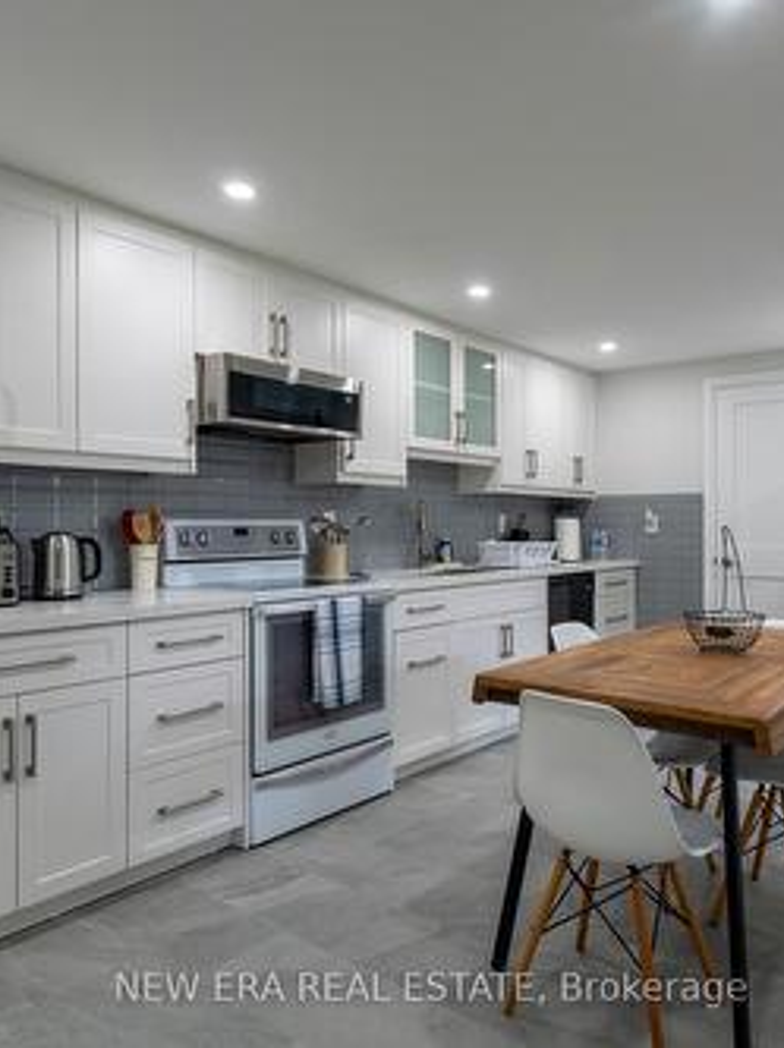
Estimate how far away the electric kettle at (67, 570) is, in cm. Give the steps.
Endpoints: (32, 565), (102, 565)
Real span: about 24.2 cm
Span in pixels = 102 - 32 = 70 px
Focal length: about 770 px
Distance from the camera = focal length * real span / span in pixels = 770 * 24.2 / 70 = 266.2 cm
